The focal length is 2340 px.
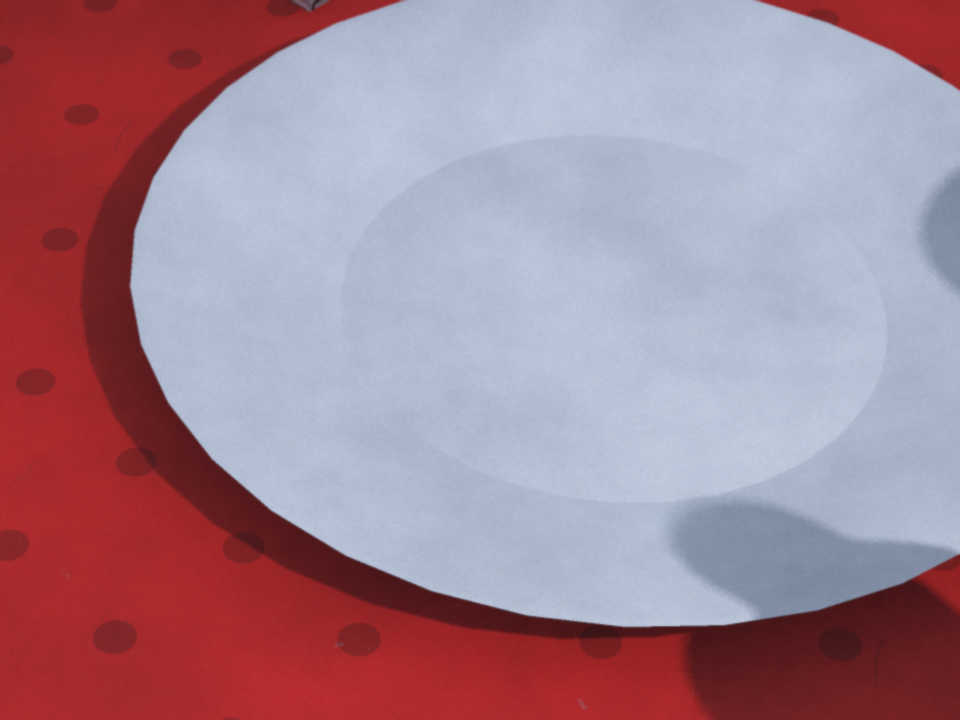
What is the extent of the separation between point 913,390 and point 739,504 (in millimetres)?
59

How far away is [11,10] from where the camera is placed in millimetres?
670

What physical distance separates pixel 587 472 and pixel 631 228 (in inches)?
3.51

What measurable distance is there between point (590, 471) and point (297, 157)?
0.414 ft

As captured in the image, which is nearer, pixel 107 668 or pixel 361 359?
pixel 107 668

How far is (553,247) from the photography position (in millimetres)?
597

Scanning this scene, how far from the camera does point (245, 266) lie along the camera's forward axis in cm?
57.5

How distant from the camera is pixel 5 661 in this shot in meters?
0.498

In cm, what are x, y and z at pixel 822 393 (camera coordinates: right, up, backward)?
(8.2, -0.8, -56.2)

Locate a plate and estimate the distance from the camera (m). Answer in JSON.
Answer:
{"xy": [577, 303], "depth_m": 0.582}

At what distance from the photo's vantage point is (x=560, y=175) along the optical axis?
61.8 centimetres

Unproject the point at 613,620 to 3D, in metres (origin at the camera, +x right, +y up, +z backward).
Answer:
(0.028, -0.054, -0.486)

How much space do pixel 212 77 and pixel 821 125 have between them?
0.553ft

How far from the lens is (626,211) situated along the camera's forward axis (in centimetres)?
60.9

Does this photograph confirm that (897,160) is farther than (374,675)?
Yes

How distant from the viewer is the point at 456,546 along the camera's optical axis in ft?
1.661

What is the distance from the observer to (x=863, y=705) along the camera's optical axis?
1.634 feet

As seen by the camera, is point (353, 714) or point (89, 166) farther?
point (89, 166)
